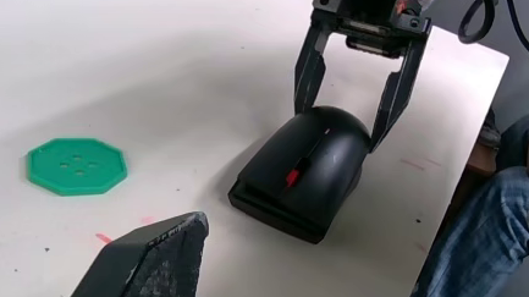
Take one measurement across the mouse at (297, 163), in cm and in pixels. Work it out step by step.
Actual size ~ 5.6 cm
Edge pixels: (265, 143), (347, 195)
Apparent size = sqrt((347 - 265)**2 + (195 - 143)**2) = 97 px
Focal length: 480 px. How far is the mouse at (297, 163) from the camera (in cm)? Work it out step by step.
Distance = focal length * actual size / apparent size = 480 * 5.6 / 97 = 27.7 cm
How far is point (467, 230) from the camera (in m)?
1.010
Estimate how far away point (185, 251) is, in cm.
9.0
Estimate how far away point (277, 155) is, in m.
0.271
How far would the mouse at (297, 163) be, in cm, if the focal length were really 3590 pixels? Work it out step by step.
Distance = focal length * actual size / apparent size = 3590 * 5.6 / 97 = 207.3 cm
